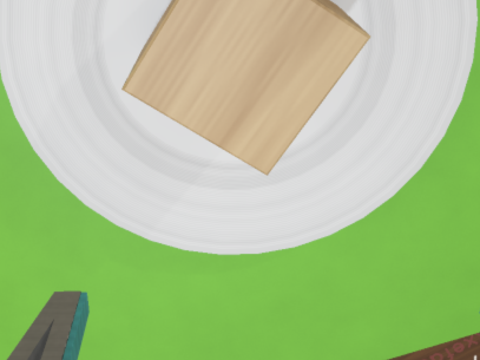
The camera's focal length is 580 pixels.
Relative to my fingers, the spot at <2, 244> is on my left.
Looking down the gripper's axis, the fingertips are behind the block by 118 mm.
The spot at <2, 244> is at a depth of 304 mm.
